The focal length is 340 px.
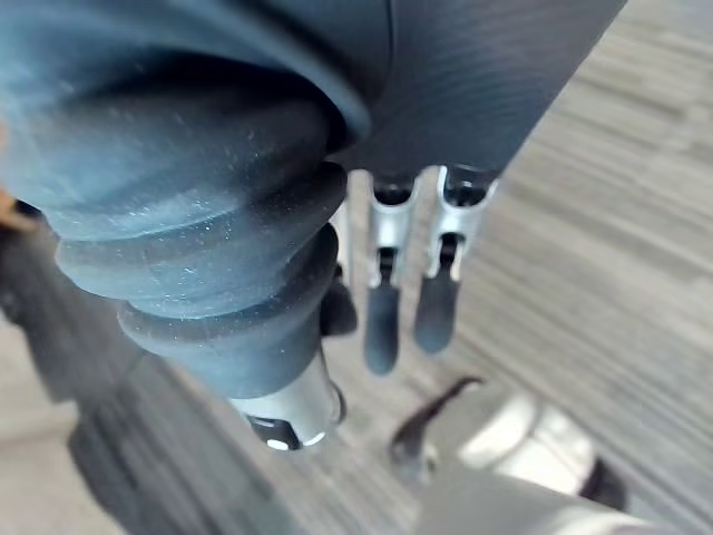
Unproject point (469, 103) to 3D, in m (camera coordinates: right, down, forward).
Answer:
(0.028, -0.041, 0.077)

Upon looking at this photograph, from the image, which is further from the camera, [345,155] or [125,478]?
[125,478]

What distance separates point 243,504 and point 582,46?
0.712 metres

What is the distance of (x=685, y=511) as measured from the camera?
42.5cm

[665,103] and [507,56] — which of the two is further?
[665,103]

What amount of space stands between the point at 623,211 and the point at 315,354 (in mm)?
648

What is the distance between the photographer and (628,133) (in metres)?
0.563

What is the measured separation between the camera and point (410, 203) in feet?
0.337

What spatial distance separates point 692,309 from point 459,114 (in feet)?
2.038

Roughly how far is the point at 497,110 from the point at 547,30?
0.71 inches

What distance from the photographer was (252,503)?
0.581 m

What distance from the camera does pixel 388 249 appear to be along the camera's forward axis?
0.139 metres

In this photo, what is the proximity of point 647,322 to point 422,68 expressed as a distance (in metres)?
0.608

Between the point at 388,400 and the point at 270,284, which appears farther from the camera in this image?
the point at 388,400

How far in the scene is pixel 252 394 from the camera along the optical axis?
0.079 meters

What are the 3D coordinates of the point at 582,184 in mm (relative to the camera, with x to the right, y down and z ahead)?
(391, -163, 563)

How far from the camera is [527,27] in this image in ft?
0.207

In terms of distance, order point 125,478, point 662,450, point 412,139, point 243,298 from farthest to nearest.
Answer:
point 125,478
point 662,450
point 412,139
point 243,298

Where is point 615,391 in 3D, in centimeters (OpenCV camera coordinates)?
(38.2, 15.7, 48.0)

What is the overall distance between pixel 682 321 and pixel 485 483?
1.475 feet

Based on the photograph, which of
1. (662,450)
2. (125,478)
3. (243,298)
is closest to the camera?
(243,298)

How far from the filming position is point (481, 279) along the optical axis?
22.32 inches

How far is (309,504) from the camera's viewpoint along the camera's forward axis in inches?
21.83
